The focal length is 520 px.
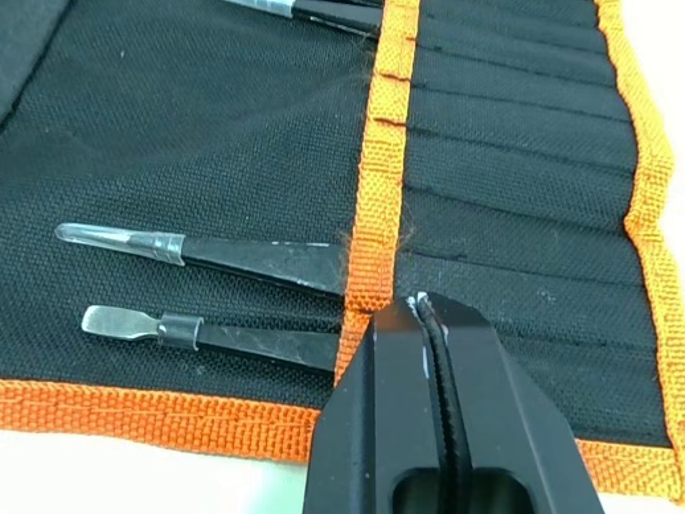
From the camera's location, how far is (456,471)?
0.057m

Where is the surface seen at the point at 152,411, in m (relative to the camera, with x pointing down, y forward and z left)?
(0.026, 0.089, 0.032)

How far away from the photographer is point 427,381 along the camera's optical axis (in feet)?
0.216

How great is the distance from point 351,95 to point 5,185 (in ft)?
0.266

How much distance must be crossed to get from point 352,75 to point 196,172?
2.04 inches

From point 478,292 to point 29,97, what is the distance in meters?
0.116

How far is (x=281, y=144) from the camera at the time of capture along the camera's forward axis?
123 millimetres

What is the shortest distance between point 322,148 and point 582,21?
95mm

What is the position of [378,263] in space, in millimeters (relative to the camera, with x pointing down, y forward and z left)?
(1, 106, -8)

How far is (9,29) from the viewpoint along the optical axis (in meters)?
0.132

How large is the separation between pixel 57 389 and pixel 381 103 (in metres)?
0.094

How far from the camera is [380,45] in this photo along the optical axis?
143 millimetres

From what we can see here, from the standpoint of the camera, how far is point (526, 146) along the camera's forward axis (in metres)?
0.121

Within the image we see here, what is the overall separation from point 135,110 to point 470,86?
0.275 ft

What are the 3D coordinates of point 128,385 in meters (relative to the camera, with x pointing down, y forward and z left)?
(0.022, 0.092, 0.037)

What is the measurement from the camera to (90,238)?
10.7 cm

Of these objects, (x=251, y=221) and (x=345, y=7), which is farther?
(x=345, y=7)

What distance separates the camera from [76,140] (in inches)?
4.85

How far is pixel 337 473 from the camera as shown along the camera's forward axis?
0.188 feet

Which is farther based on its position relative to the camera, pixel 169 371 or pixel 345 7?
pixel 345 7

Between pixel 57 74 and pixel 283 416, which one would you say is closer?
pixel 283 416
